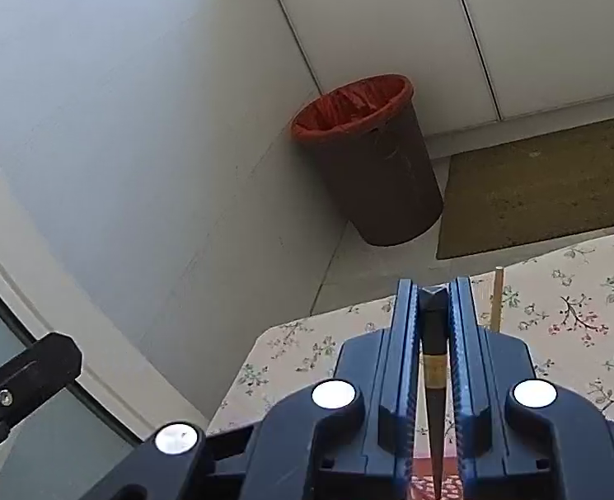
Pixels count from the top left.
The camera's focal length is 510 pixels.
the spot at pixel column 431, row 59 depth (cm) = 104.9
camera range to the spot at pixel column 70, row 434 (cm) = 44.4
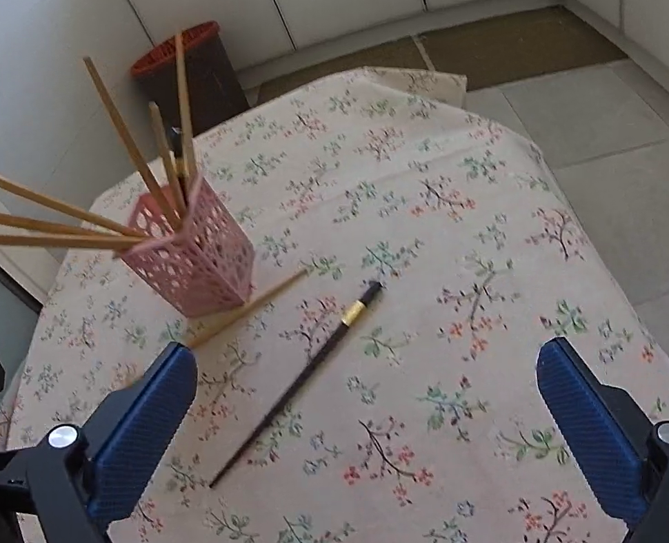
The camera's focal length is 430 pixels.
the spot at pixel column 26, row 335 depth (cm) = 48.2
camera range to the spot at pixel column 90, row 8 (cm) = 79.6
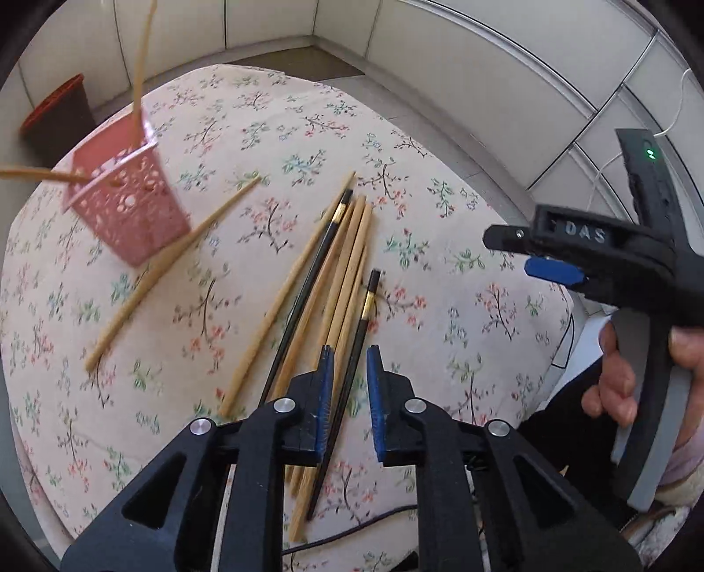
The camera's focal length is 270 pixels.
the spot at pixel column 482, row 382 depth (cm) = 19.9
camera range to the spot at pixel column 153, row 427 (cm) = 14.0
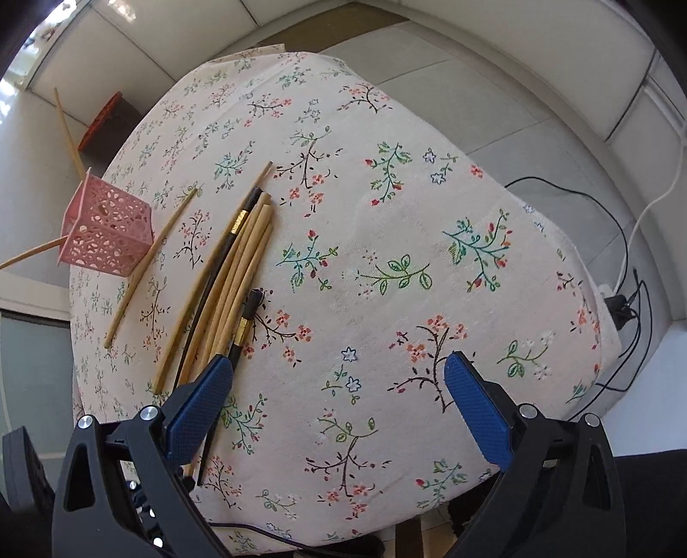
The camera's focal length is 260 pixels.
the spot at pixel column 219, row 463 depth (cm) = 16.7
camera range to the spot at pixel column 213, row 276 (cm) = 19.1
